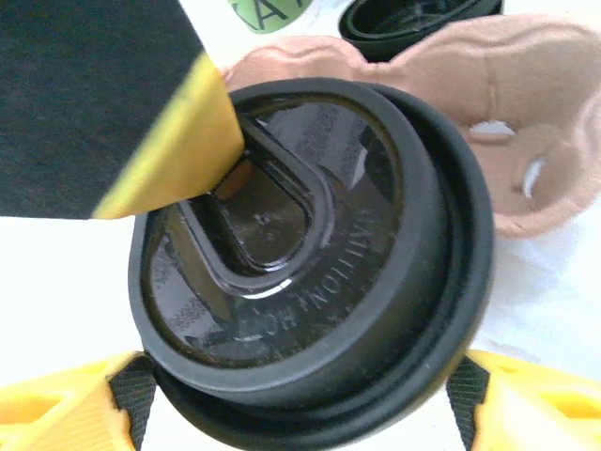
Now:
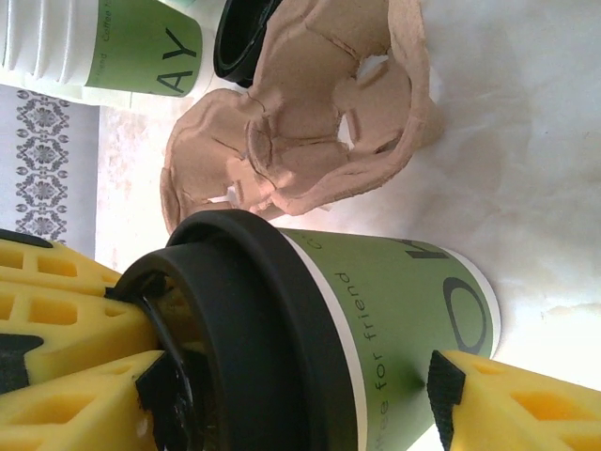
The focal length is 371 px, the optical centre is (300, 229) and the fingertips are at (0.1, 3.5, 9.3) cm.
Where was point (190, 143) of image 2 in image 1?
[267, 64]
